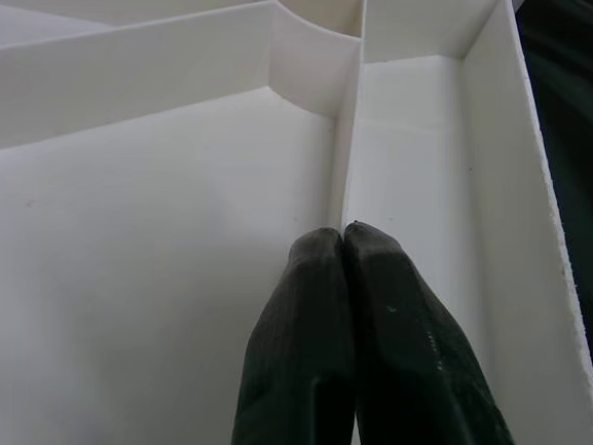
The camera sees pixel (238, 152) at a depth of 0.15 m.
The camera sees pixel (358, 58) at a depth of 0.14 m.
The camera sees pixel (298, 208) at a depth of 0.14 m.
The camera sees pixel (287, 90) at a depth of 0.16 m.
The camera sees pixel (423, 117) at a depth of 0.16 m.
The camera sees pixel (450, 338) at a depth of 0.06 m.
